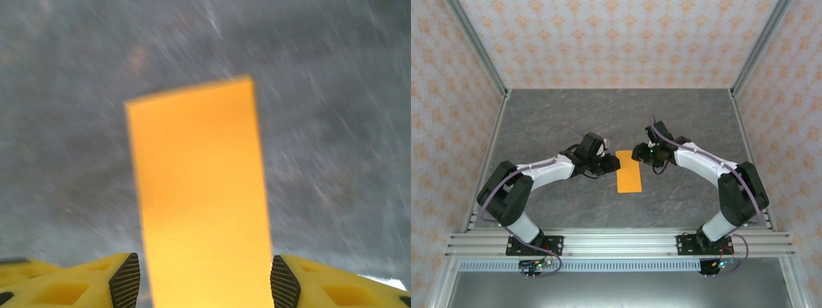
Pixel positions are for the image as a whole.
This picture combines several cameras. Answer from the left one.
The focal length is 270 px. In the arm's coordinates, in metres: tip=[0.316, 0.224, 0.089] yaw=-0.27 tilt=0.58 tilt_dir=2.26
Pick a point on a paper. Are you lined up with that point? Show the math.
Paper: at (198, 207)
Spot straight below the gripper: (266, 207)
Error right in the image ≈ -0.046 m
Error up in the image ≈ -0.006 m
Image right, in the arm's axes = (cos(yaw), sin(yaw)) = (cos(-0.27), sin(-0.27)) = (0.964, -0.267)
Image up, in the arm's axes = (-sin(yaw), cos(yaw)) = (0.267, 0.964)
Move = error right × image right + error up × image up = -0.046 × (0.964, -0.267) + (-0.006) × (0.267, 0.964) = (-0.046, 0.006) m
Target = tip + move = (0.316, 0.224) + (-0.046, 0.006) = (0.270, 0.230) m
Length of the move = √((-0.046)² + 0.006²) = 0.046 m
Lined up (within 0.02 m)? 0.046 ≥ 0.02, so no
